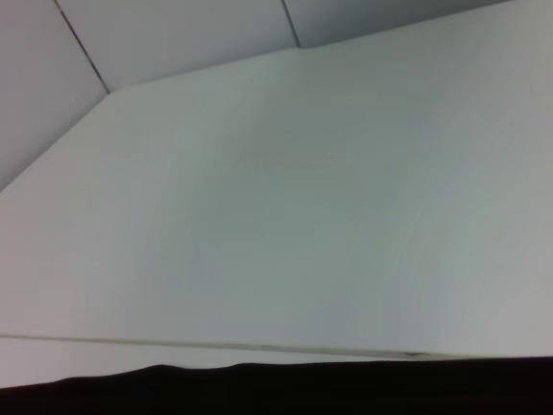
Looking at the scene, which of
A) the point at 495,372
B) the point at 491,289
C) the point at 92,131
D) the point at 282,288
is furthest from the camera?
the point at 92,131

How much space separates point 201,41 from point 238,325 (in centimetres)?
67.2

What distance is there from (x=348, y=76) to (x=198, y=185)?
0.862 feet

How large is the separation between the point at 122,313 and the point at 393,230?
25.9cm

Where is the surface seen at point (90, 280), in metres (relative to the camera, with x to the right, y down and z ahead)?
(-0.192, 0.076, 0.613)

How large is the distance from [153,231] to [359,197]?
0.787ft

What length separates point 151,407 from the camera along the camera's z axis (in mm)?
431

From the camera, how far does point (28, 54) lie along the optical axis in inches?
39.32

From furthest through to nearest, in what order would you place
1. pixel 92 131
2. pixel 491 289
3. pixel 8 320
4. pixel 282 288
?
pixel 92 131 > pixel 8 320 > pixel 282 288 > pixel 491 289

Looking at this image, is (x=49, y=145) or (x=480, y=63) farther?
(x=49, y=145)

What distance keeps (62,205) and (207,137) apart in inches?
8.53

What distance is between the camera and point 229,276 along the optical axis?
1.730 feet

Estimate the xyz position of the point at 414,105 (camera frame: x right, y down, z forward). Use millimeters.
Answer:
(155, -115, 653)

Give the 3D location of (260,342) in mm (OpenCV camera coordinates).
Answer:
(-12, 103, 445)

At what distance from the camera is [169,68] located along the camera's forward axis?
107.4 cm

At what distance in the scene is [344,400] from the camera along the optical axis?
37.0cm

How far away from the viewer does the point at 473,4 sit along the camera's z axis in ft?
2.723

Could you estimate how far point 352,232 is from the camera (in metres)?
0.510

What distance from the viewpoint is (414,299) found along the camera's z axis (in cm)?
42.1

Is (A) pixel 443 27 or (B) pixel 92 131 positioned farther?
(B) pixel 92 131

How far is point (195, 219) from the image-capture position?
24.93 inches

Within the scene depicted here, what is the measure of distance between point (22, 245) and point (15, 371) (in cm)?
24.8

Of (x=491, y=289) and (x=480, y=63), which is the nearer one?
(x=491, y=289)
